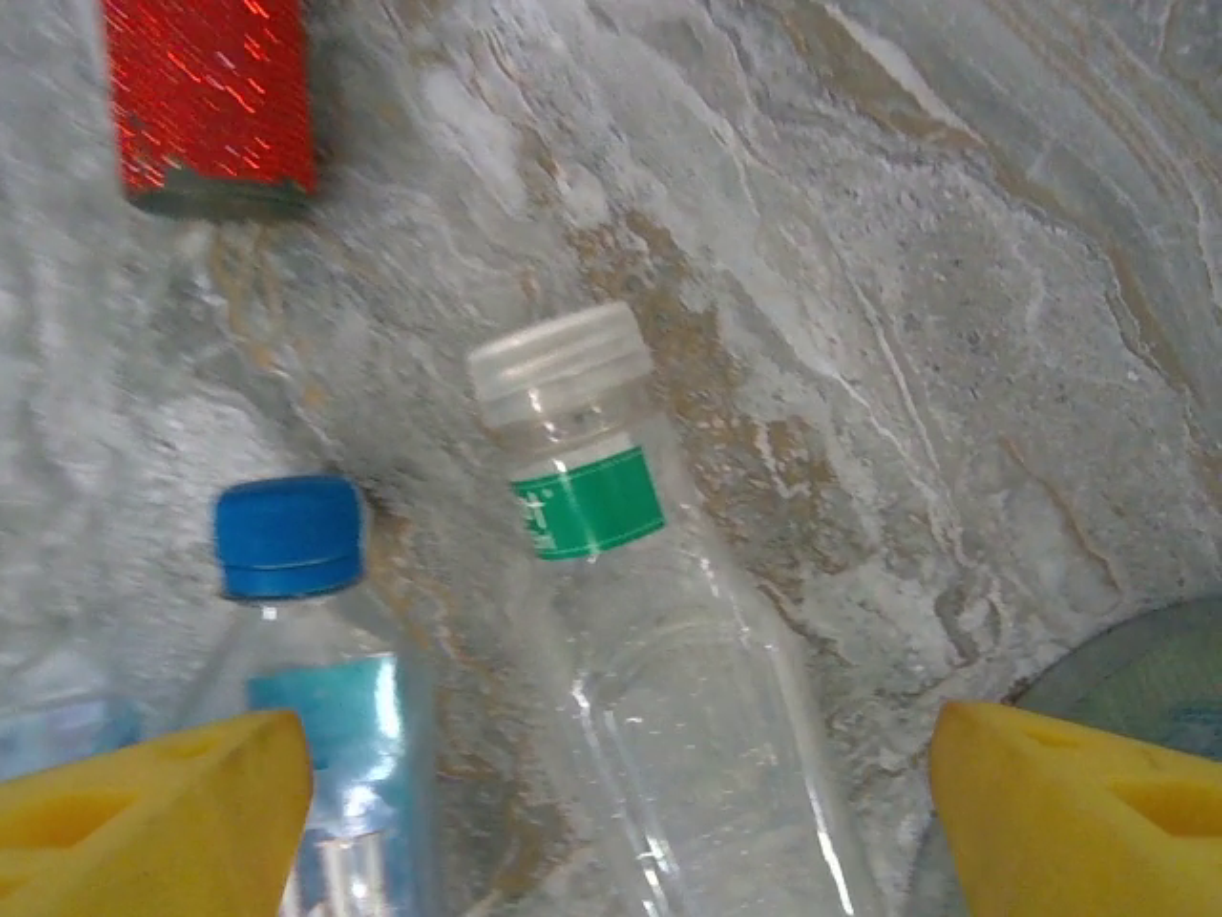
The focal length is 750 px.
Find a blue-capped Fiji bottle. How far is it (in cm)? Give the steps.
Position in the image: (312, 648)
Edges: (187, 702), (431, 694)
Size in pixels = √((431 - 187)² + (702 - 694)²) = 244 px
Physical size ≈ 6.3 cm
Distance = focal length × physical size / size in pixels = 750 × 6.3 / 244 = 19.4 cm
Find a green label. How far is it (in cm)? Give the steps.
Position in the image: (596, 507)
Edges: (526, 526), (654, 489)
Size in pixels = √((654 - 526)² + (526 - 489)²) = 133 px
Physical size ≈ 3.0 cm
Distance = focal length × physical size / size in pixels = 750 × 3.0 / 133 = 16.9 cm
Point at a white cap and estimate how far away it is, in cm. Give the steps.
Position in the image: (548, 367)
Edges: (476, 392), (641, 337)
Size in pixels = √((641 - 476)² + (392 - 337)²) = 174 px
Physical size ≈ 3.7 cm
Distance = focal length × physical size / size in pixels = 750 × 3.7 / 174 = 15.9 cm
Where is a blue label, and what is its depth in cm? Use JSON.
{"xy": [363, 858], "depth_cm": 20.6}
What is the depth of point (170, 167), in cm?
14.7
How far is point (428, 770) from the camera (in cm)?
20.6
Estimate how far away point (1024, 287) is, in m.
0.214
